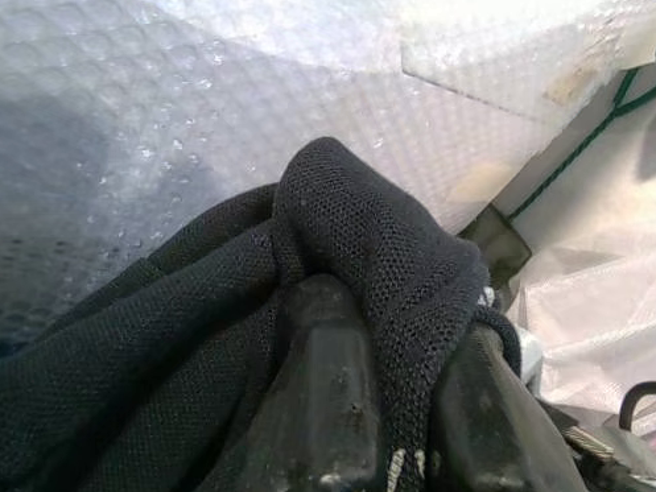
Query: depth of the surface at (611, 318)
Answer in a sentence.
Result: That's 51.7 centimetres.
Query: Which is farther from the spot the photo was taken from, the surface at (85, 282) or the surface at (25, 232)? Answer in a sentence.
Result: It would be the surface at (85, 282).
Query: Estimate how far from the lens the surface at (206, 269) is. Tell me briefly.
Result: Roughly 10.1 centimetres from the viewpoint.
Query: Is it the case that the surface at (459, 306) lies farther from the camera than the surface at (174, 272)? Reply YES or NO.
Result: NO
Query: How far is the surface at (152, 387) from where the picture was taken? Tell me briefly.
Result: Somewhere near 9.7 centimetres.
